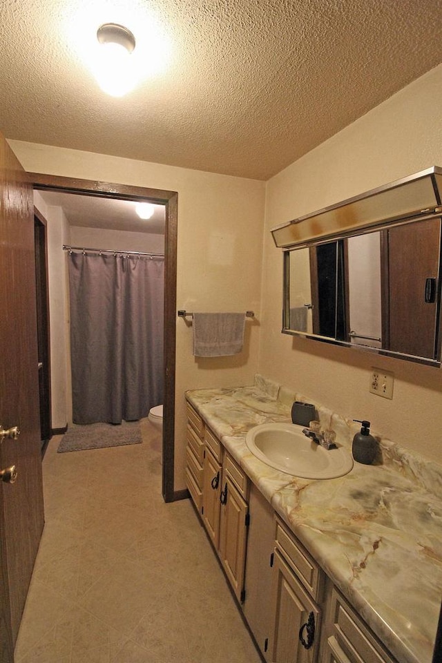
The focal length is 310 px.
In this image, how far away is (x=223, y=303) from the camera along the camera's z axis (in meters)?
2.16

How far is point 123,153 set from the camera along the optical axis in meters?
1.81

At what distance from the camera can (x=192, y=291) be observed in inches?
81.4

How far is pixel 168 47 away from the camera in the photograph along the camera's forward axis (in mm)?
1025

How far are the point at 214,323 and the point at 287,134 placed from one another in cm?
113

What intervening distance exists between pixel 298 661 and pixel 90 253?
3.34 m

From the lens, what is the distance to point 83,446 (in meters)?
2.91

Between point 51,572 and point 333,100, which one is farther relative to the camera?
point 51,572

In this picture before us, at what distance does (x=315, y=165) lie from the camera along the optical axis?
1651 millimetres

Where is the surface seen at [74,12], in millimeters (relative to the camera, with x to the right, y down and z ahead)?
(-429, -937, 899)

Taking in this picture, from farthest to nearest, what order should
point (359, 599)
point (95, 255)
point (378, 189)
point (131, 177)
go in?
point (95, 255)
point (131, 177)
point (378, 189)
point (359, 599)

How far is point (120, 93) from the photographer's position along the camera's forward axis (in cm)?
109

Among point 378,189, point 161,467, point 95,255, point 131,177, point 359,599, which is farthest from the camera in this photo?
point 95,255

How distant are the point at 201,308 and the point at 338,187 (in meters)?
1.08

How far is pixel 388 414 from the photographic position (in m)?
1.25

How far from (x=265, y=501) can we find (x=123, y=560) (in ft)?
3.57

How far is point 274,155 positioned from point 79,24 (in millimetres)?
1109

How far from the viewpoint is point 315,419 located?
1.59m

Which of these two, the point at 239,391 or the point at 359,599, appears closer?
the point at 359,599

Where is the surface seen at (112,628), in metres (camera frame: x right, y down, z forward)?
(-0.48, 1.31, 1.35)

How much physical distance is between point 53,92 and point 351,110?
4.10 feet

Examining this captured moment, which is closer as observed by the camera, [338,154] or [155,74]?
[155,74]

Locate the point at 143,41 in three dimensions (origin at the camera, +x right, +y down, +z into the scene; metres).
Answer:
(-0.25, -0.95, 1.01)
